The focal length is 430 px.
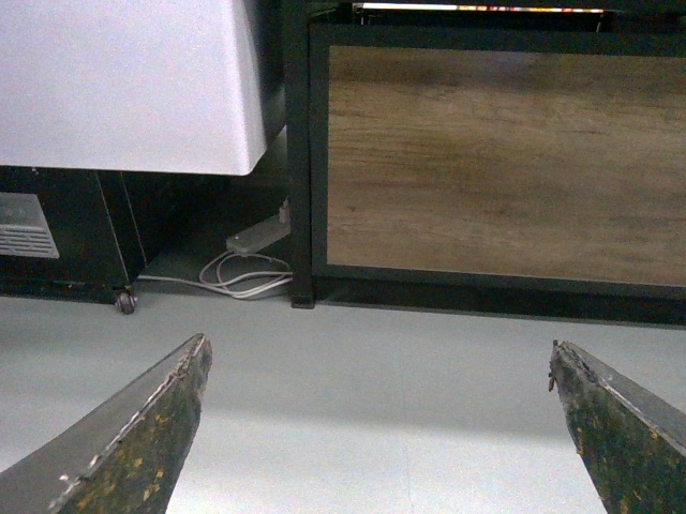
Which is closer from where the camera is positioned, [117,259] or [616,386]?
[616,386]

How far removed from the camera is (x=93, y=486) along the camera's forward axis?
6.1cm

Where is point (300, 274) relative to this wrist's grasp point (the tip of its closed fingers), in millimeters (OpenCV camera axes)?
(-98, 6, 803)

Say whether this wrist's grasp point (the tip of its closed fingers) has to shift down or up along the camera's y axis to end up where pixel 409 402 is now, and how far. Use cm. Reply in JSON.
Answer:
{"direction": "down", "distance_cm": 22.5}

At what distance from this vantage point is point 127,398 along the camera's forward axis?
7.4 cm

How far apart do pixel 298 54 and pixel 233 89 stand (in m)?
0.13

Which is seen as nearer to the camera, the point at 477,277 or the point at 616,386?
the point at 616,386

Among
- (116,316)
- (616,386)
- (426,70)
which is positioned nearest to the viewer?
(616,386)

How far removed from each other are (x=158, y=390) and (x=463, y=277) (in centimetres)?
83.6

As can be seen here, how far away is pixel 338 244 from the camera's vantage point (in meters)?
0.85

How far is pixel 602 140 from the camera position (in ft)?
2.29

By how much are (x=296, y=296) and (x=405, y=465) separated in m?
0.42

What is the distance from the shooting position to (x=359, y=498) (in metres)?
0.61

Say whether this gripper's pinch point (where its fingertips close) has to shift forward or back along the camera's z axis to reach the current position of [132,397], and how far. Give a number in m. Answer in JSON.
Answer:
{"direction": "back", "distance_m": 0.027}

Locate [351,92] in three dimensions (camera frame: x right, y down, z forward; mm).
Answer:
(13, -276, 696)

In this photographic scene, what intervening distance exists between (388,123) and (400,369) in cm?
44.5

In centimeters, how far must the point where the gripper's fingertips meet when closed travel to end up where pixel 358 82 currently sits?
66.2

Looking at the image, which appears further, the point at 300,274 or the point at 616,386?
the point at 300,274

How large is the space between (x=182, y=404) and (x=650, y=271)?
37.72 inches

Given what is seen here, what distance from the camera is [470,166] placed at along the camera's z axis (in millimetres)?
740

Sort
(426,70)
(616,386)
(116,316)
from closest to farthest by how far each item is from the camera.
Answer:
(616,386)
(426,70)
(116,316)

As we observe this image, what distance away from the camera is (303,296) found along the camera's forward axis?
3.051ft

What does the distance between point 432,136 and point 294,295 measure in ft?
1.44

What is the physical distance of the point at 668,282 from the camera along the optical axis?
82.0 centimetres

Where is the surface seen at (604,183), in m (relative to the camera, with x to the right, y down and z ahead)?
(0.453, -0.135, 0.735)

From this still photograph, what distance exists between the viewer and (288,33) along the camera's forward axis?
65.6cm

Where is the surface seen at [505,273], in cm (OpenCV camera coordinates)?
(32.2, 2.4, 84.7)
